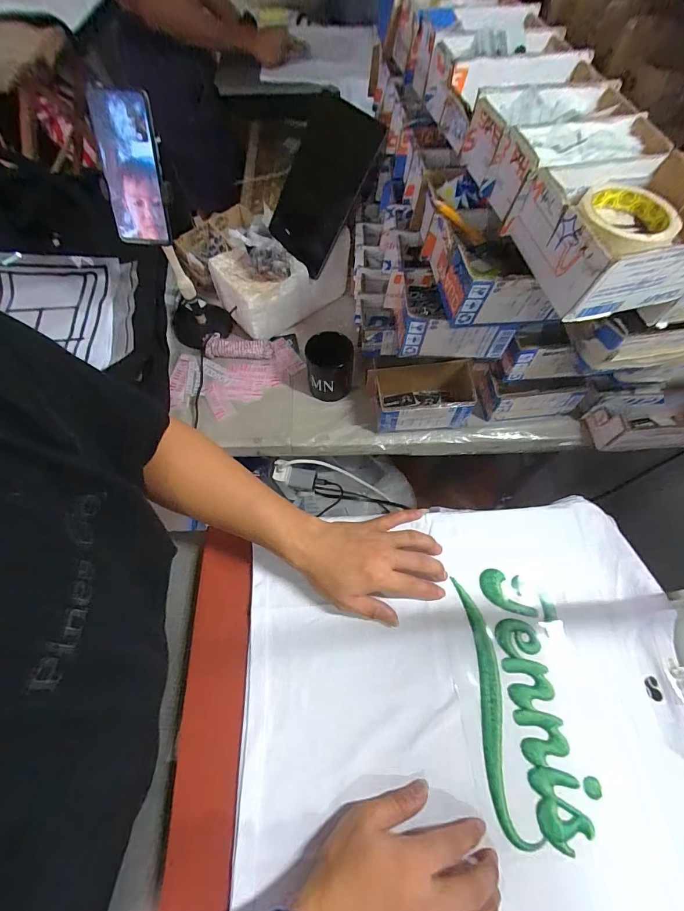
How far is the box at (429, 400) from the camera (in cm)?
67.5
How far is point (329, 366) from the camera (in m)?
0.649
